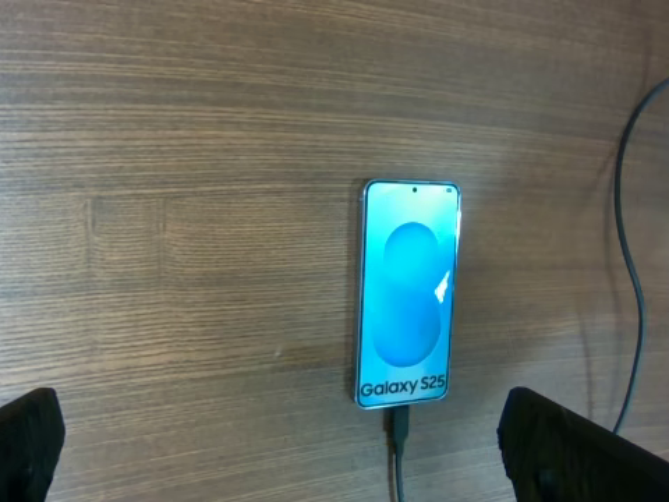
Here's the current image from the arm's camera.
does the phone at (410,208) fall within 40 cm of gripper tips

yes

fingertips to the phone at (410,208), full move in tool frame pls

right 8.0 cm, then down 2.9 cm, then forward 20.0 cm

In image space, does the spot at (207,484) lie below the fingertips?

yes

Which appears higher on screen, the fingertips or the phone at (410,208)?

the phone at (410,208)

